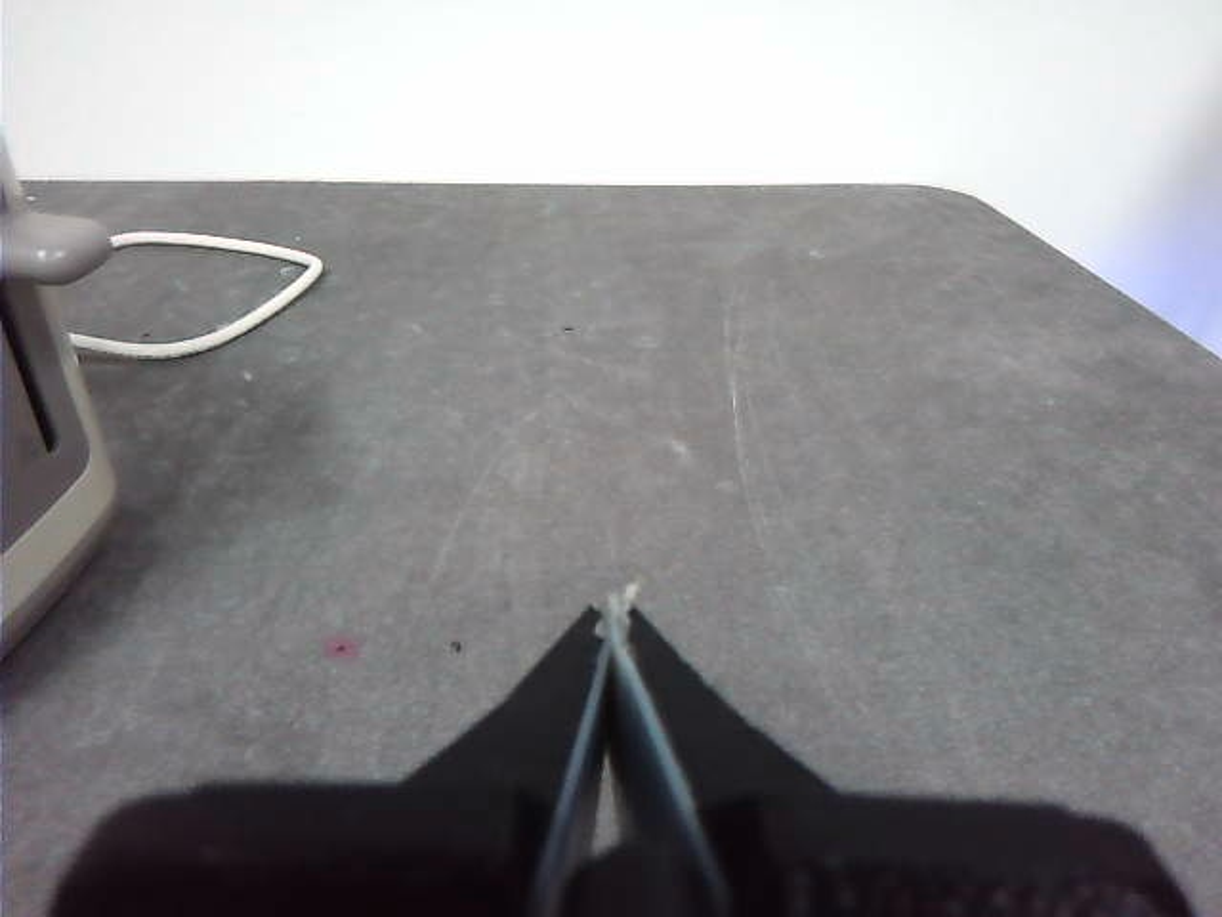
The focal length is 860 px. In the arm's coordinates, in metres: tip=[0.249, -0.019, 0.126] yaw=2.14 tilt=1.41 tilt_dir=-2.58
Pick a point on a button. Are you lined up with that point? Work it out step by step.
Button: pixel (48, 245)
Where the gripper would land if lowered straight down: below the picture
Gap right in the picture ≈ -0.153 m
Gap up in the picture ≈ 0.121 m
Picture right, in the arm's axes = (cos(yaw), sin(yaw)) = (cos(2.14), sin(2.14)) = (-0.539, 0.842)
Picture up, in the arm's axes = (-sin(yaw), cos(yaw)) = (-0.842, -0.539)
Move = gap right × picture right + gap up × picture up = -0.153 × (-0.539, 0.842) + 0.121 × (-0.842, -0.539) = (-0.019, -0.194) m
Goal = tip + move = (0.249, -0.019) + (-0.019, -0.194) = (0.230, -0.213) m
Distance to move = √((-0.019)² + (-0.194)²) = 0.195 m
Lined up (within 0.02 m)? 0.195 ≥ 0.02, so no
